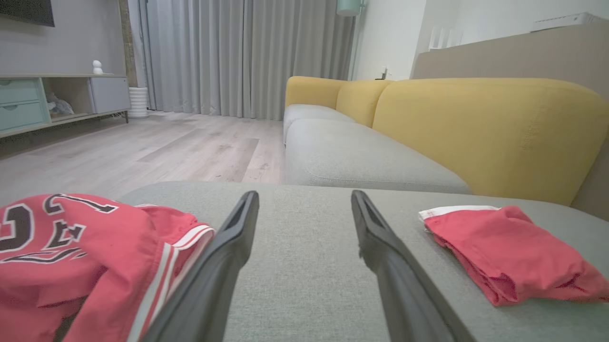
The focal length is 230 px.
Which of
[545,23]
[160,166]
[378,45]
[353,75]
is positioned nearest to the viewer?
[545,23]

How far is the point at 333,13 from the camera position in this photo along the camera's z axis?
321.3 centimetres

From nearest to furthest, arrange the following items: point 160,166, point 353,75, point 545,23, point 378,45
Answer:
point 545,23, point 160,166, point 378,45, point 353,75

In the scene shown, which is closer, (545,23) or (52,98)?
(545,23)

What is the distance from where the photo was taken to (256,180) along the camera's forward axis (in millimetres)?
1414

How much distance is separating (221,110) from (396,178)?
3.426m

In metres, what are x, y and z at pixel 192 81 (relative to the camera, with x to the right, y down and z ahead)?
(-1.633, -1.465, 3.359)

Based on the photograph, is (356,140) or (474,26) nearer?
(356,140)

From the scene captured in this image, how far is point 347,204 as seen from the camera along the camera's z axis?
1.396 ft

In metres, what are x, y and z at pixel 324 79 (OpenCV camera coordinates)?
(0.242, -1.226, 2.771)

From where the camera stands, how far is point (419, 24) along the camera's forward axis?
166.6cm

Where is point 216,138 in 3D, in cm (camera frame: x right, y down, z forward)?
(-84.9, -41.4, 224.1)

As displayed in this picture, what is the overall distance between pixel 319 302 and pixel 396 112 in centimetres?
134.9

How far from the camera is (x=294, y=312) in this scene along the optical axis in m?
0.218

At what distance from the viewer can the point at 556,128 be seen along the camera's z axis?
1.974 feet

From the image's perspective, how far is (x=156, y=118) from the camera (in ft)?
9.391

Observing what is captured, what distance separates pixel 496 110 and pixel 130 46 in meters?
3.450

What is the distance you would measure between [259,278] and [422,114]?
112.6 centimetres

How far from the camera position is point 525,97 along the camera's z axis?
638mm

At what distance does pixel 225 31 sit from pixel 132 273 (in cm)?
382.7

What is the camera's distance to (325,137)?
105.1 cm

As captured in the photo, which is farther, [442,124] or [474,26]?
[474,26]

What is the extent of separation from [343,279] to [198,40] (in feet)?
12.776
